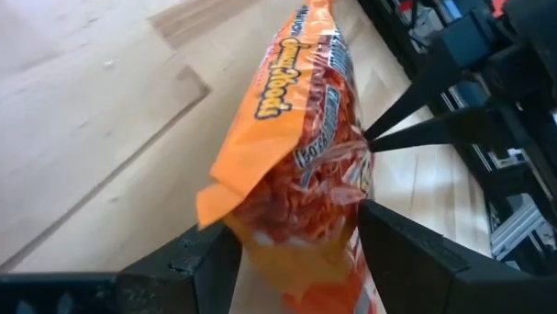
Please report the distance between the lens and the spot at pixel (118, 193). 10.2 cm
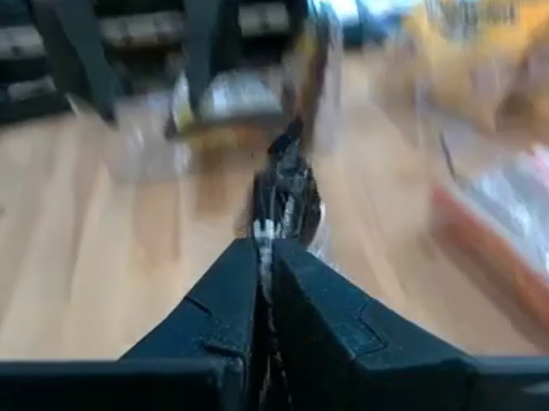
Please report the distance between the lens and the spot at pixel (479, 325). 28.7 cm
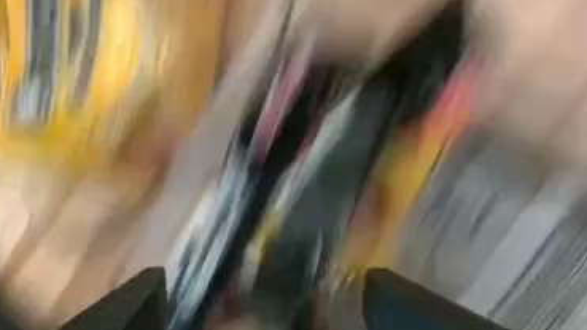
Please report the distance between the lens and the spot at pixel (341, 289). 26.3 cm
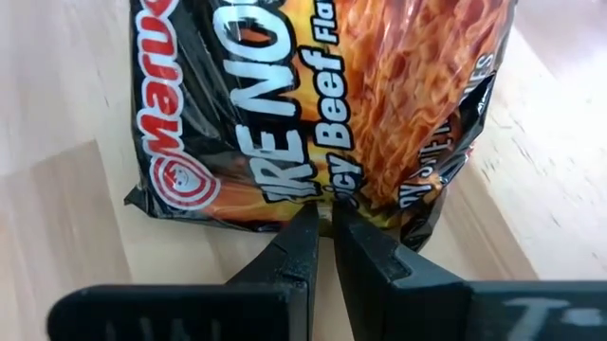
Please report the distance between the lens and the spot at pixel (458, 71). 7.2 cm
